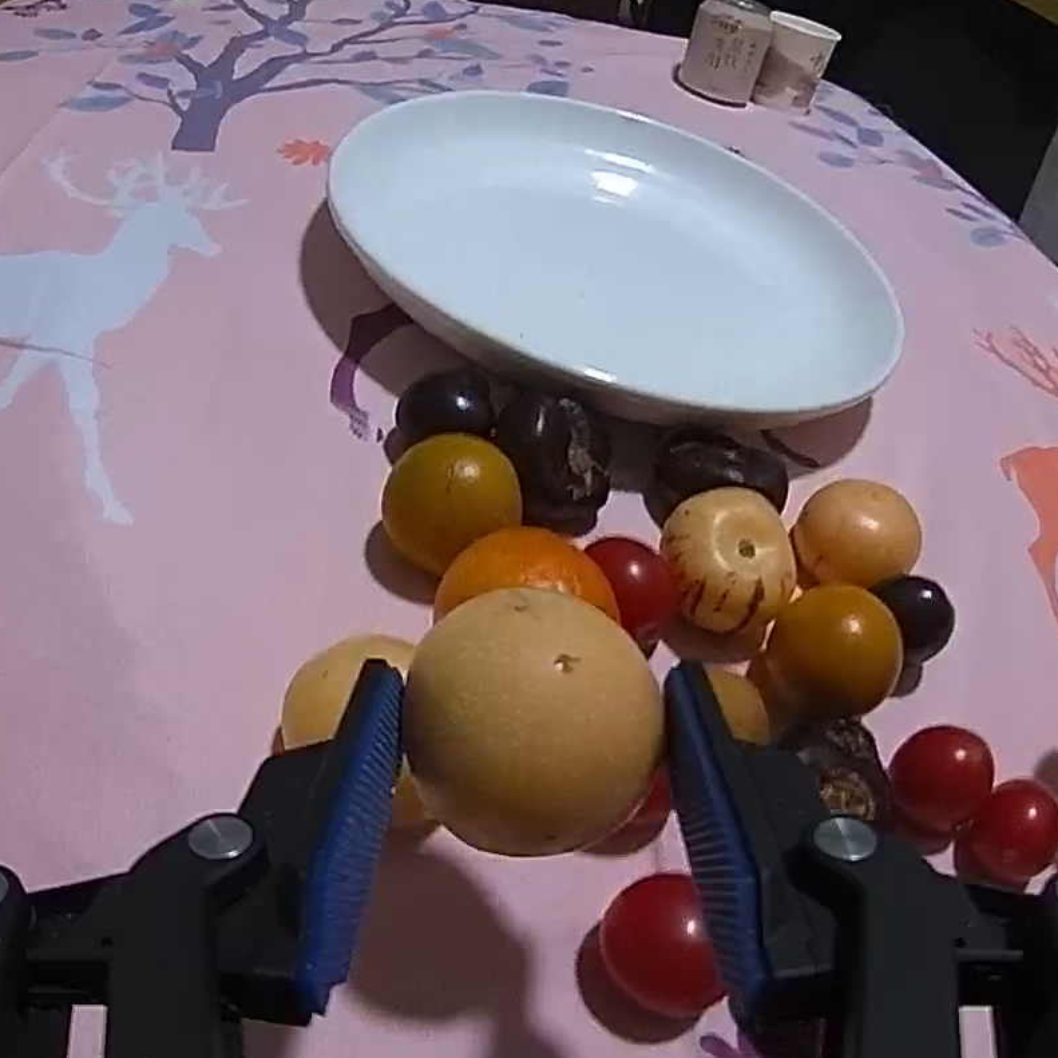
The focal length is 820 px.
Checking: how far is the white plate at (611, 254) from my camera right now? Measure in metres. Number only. 0.367
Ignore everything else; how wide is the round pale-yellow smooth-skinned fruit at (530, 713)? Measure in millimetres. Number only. 35
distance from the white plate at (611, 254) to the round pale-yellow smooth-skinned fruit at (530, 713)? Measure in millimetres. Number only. 300
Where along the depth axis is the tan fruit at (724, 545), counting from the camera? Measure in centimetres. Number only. 21.8
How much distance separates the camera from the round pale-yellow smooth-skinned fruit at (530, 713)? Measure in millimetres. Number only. 100
